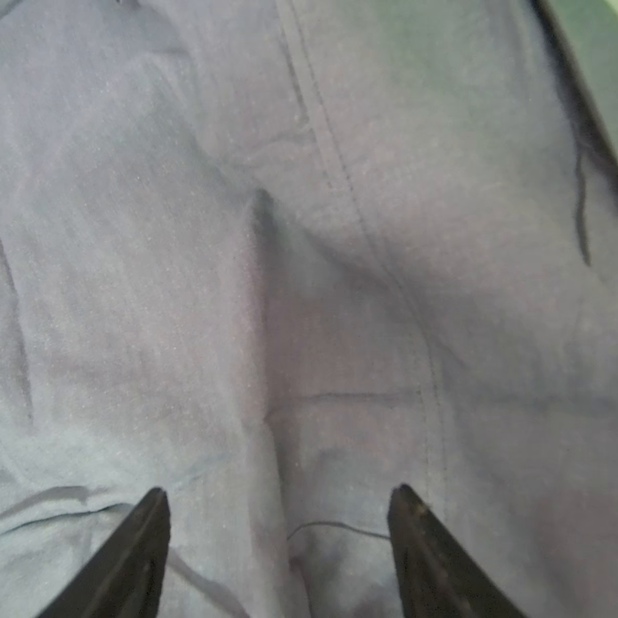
Along the line the hand is pointing, how far ahead of the fingertips does the gray cloth at (198,331) lie? Give it in cm. Leave out the unit.
Answer:
6.4
is the gray cloth at (198,331) more right than the gripper fingers
Reply YES or NO.
Answer:
NO
